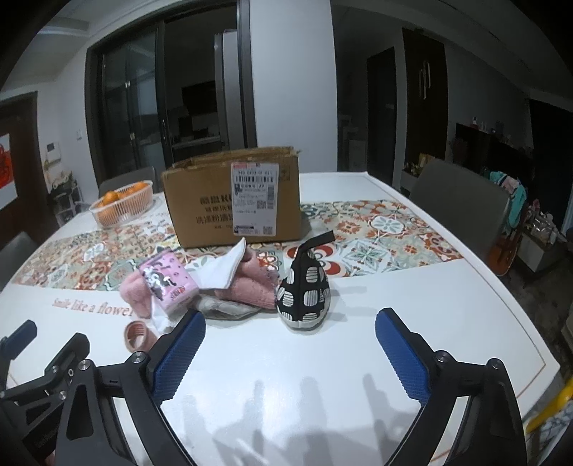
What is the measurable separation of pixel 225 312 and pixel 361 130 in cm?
377.7

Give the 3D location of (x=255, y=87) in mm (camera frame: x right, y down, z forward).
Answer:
(-234, -1082, 1200)

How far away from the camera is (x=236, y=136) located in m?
1.512

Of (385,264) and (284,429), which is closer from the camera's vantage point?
(284,429)

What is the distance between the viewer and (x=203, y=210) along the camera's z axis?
0.344m

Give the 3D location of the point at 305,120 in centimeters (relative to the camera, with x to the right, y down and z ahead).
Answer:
(11.1, -87.7, 135.5)

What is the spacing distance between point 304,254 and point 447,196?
1.617 ft

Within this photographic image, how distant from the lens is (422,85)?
165.5 cm

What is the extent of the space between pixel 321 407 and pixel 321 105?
63.58 inches

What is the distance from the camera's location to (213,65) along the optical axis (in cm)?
243.0

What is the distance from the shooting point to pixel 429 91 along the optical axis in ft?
5.639

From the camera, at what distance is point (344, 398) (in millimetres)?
162

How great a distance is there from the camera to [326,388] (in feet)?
0.567

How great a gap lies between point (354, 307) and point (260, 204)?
0.689ft

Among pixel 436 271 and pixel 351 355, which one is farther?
pixel 436 271

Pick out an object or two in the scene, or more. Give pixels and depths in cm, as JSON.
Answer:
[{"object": "pink tissue pack", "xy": [168, 280], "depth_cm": 22.5}, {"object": "cardboard box", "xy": [233, 197], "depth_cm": 33.6}, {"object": "black-and-white patterned pouch", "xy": [304, 290], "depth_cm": 22.0}]

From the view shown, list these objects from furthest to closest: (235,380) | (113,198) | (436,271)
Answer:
(113,198) > (436,271) > (235,380)

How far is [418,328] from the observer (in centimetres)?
21.6
